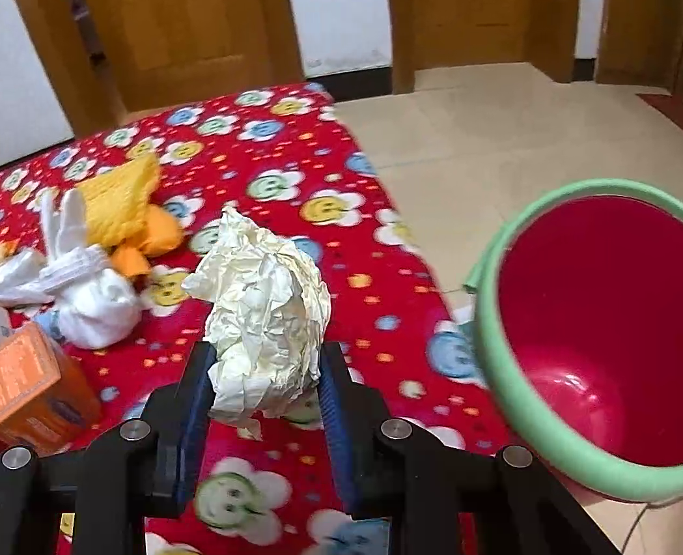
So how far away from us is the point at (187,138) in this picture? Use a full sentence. In camera coordinates, the point at (187,138) has a depth of 13.1 inches.
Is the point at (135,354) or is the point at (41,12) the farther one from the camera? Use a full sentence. Depth comparison of the point at (135,354) and the point at (41,12): the farther is the point at (41,12).
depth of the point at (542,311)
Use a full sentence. The point at (542,311) has a depth from the camera of 14.5 inches.
